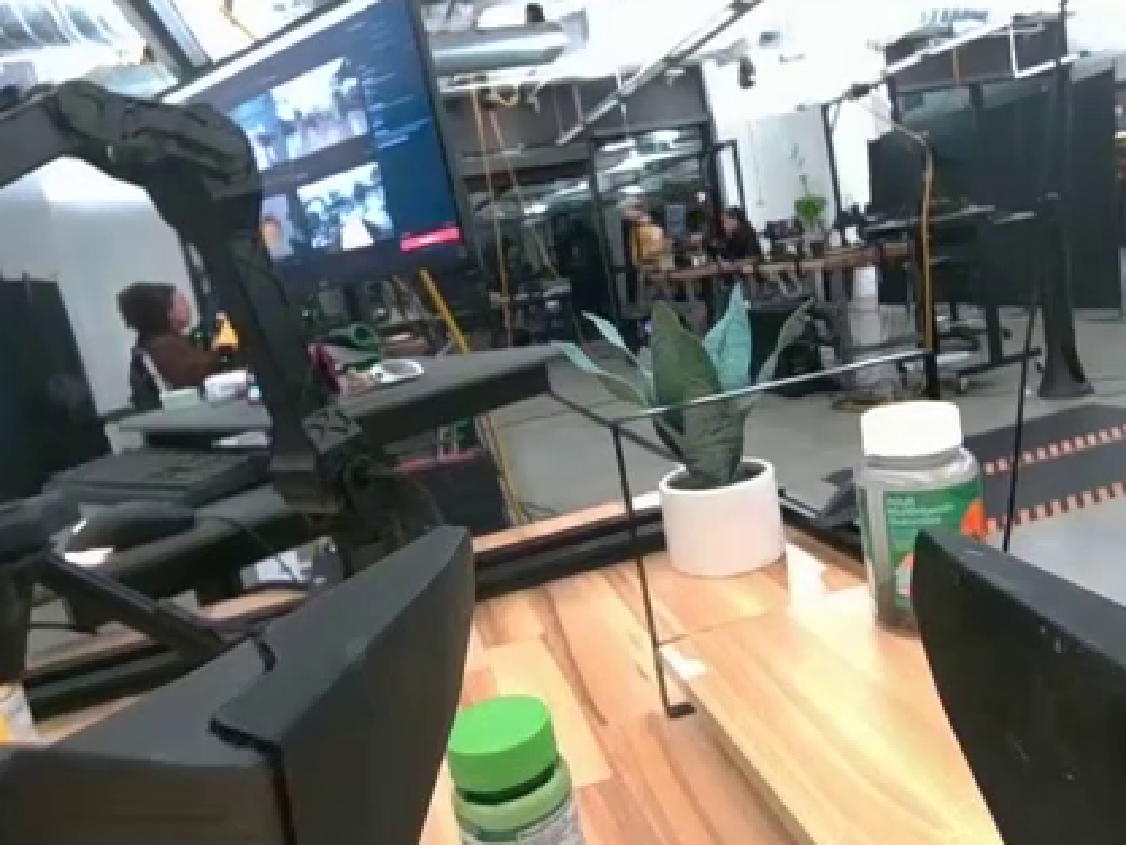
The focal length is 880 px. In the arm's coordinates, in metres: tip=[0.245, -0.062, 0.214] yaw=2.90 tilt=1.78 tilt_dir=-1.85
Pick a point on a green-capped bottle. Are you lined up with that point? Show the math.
Green-capped bottle: at (511, 789)
Spot straight below the gripper: below the picture
Gap right in the picture ≈ -0.079 m
Gap up in the picture ≈ 0.206 m
Picture right, in the arm's axes = (cos(yaw), sin(yaw)) = (cos(2.90), sin(2.90)) = (-0.971, 0.239)
Picture up, in the arm's axes = (-sin(yaw), cos(yaw)) = (-0.239, -0.971)
Move = gap right × picture right + gap up × picture up = -0.079 × (-0.971, 0.239) + 0.206 × (-0.239, -0.971) = (0.027, -0.219) m
Target = tip + move = (0.245, -0.062) + (0.027, -0.219) = (0.272, -0.281) m
Length of the move = √(0.027² + (-0.219)²) = 0.221 m
Lined up (within 0.02 m)? 0.221 ≥ 0.02, so no
